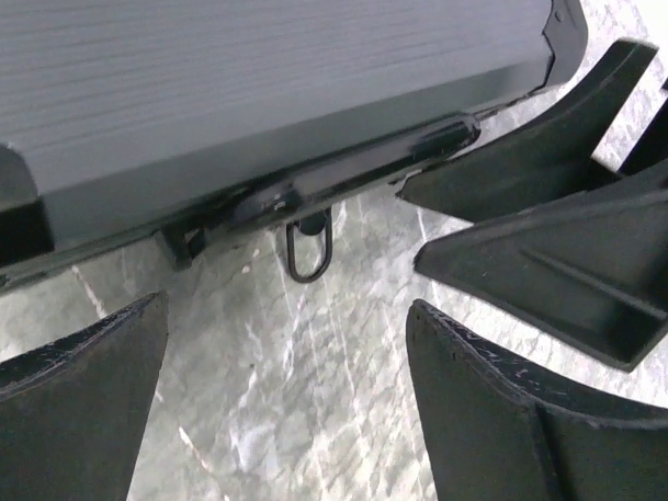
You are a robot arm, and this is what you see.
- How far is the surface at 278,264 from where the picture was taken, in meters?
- 0.253 meters.
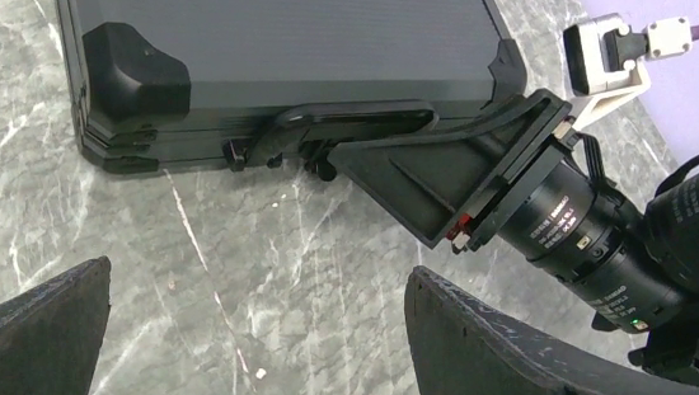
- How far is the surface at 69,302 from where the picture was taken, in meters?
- 0.114 meters.
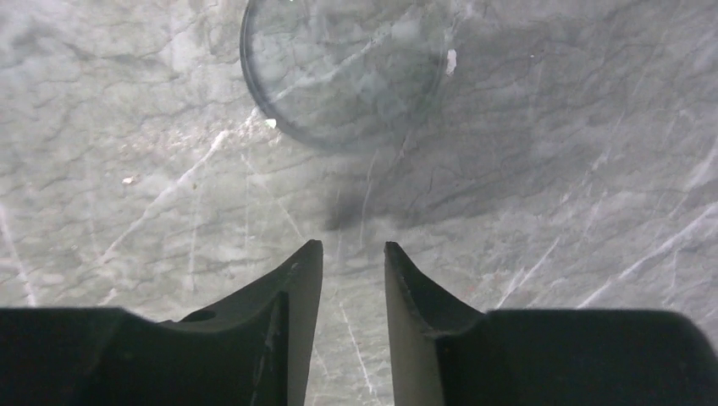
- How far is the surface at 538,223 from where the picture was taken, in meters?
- 0.164 meters.
